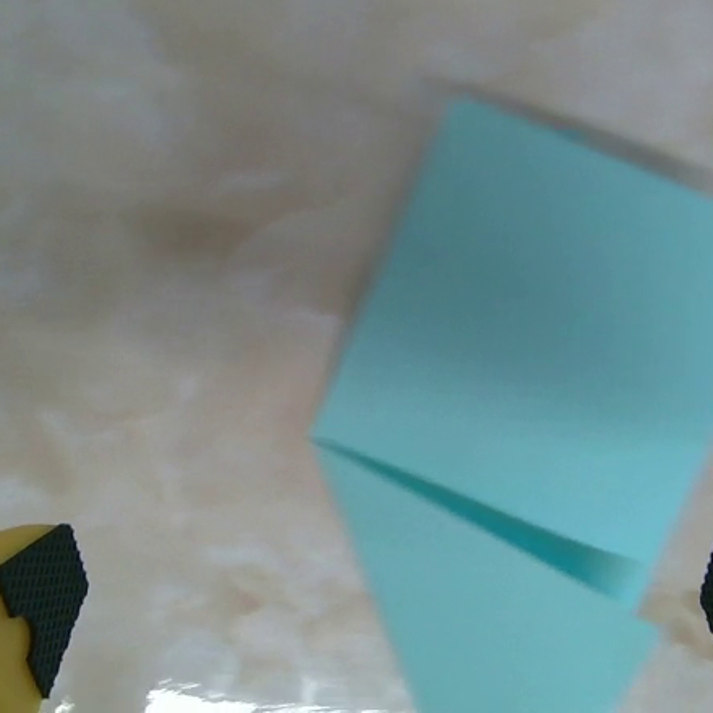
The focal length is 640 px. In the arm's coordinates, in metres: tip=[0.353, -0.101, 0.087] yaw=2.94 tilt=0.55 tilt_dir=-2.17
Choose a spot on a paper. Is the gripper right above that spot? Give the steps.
Paper: at (566, 315)
Spot straight below the gripper: (326, 474)
Error right in the image ≈ 0.059 m
Error up in the image ≈ 0.041 m
Image right, in the arm's axes = (cos(yaw), sin(yaw)) = (cos(2.94), sin(2.94)) = (-0.980, 0.200)
Image up, in the arm's axes = (-sin(yaw), cos(yaw)) = (-0.200, -0.980)
Move = error right × image right + error up × image up = 0.059 × (-0.980, 0.200) + 0.041 × (-0.200, -0.980) = (-0.066, -0.028) m
Target = tip + move = (0.353, -0.101) + (-0.066, -0.028) = (0.287, -0.129) m
Distance to move = √((-0.066)² + (-0.028)²) = 0.072 m
Lined up (within 0.02 m)? 0.072 ≥ 0.02, so no
